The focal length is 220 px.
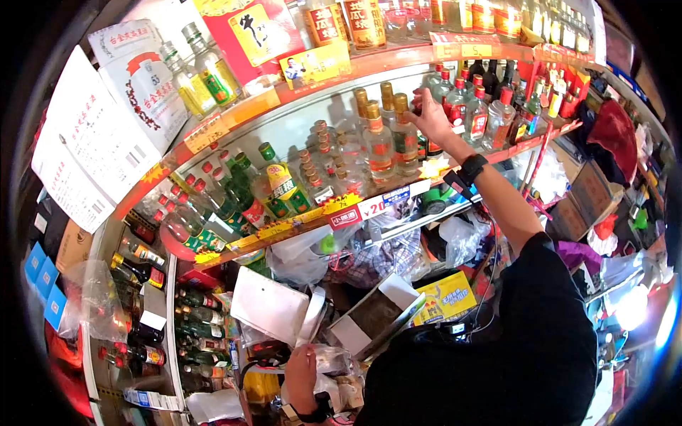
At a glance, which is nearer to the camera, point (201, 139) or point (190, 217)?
point (201, 139)

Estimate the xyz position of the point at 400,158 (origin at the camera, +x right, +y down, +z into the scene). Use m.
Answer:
(0.138, -0.168, 0.578)

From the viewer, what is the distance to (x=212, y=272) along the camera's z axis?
3.451 ft

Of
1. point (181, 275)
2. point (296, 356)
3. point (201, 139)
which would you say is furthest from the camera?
point (181, 275)

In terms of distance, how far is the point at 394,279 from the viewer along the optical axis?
0.920 metres

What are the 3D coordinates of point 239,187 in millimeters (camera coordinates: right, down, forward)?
(-301, -87, 532)

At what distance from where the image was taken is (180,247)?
836 mm

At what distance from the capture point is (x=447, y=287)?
130.8 centimetres

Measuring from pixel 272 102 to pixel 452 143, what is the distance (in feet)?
1.093

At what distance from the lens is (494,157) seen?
2.134 feet

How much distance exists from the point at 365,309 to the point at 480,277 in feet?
3.064

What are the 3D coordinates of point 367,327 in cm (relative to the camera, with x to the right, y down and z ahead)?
(6.4, 42.2, 78.0)

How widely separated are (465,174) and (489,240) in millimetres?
936

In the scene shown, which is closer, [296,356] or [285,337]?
[296,356]

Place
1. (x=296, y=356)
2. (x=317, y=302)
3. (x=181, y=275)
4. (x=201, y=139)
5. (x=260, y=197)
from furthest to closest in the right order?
1. (x=181, y=275)
2. (x=317, y=302)
3. (x=260, y=197)
4. (x=296, y=356)
5. (x=201, y=139)

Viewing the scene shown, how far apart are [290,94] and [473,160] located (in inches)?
13.40

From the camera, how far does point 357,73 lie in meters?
0.308

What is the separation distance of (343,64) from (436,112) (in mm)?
215

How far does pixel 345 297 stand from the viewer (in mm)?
1058

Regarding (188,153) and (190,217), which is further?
(190,217)

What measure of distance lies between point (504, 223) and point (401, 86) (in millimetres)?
618

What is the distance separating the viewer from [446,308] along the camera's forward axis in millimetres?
1225

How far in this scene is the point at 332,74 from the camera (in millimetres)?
300
